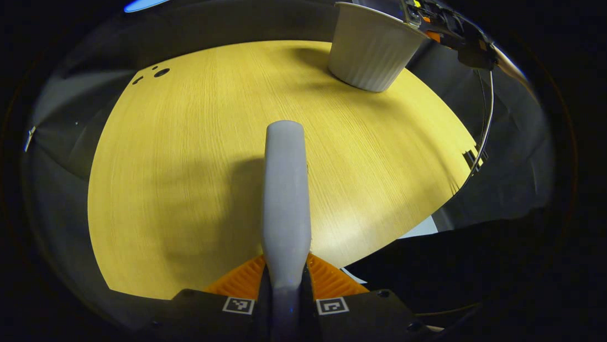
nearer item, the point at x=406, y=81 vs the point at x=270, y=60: The point at x=270, y=60
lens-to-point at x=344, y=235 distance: 21 cm
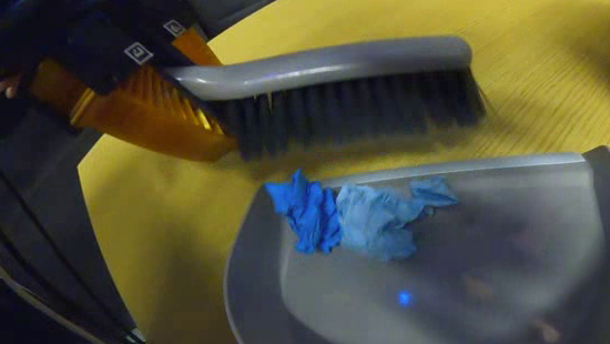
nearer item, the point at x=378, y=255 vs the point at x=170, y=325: The point at x=378, y=255
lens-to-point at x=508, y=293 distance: 13 cm
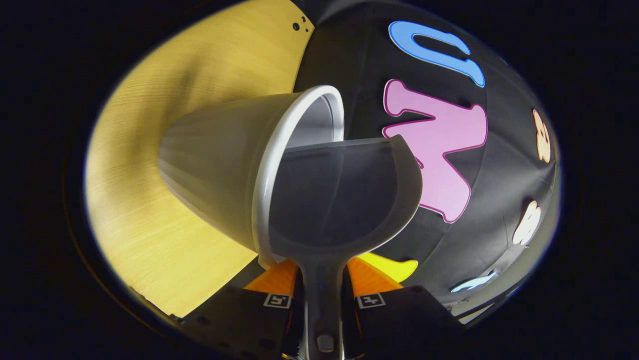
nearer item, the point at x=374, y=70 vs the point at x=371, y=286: The point at x=371, y=286
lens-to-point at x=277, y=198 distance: 17 cm
